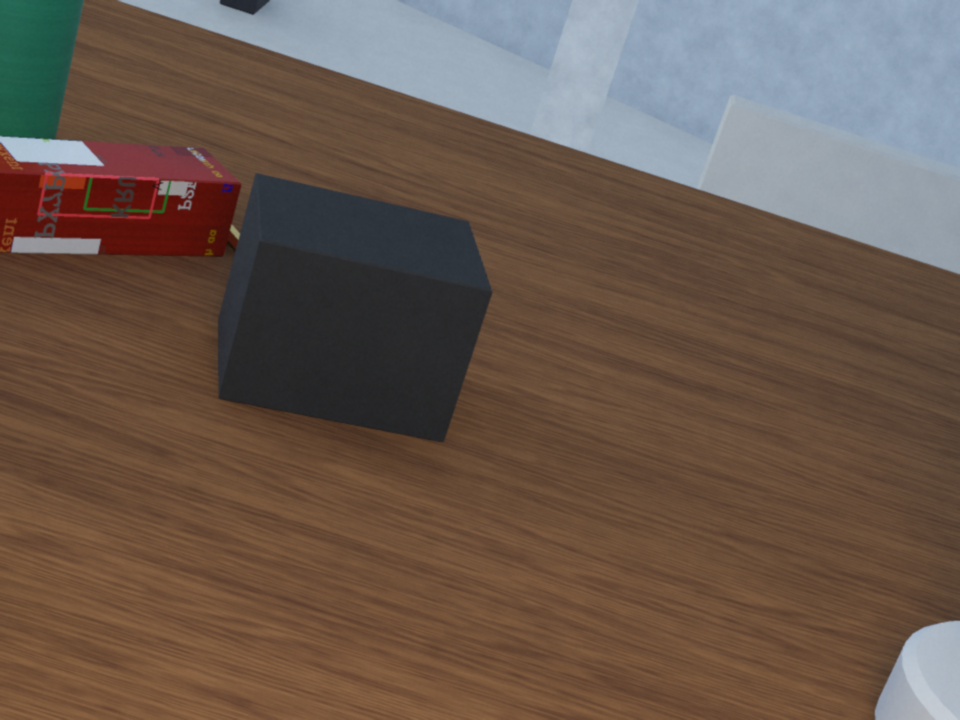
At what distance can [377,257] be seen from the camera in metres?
0.740

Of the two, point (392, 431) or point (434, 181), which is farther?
point (434, 181)

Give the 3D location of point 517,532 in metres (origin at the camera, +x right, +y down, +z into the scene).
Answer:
(0.015, 0.071, 0.724)

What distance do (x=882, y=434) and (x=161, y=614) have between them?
1.517 ft

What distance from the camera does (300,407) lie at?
0.757m

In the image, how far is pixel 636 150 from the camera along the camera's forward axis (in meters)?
4.057

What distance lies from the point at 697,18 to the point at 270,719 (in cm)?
384.2

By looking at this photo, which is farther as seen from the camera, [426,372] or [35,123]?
[35,123]

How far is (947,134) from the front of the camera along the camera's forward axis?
4.007 meters

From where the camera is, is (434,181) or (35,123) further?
(434,181)

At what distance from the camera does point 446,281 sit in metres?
0.740

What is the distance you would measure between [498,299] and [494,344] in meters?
0.060

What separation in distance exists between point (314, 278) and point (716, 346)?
315 millimetres

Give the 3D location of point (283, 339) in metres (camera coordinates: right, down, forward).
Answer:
(-0.082, -0.009, 0.742)

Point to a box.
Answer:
(350, 309)

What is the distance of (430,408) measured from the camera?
76.6 cm

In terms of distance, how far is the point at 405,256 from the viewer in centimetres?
75.0

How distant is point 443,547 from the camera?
0.696 meters
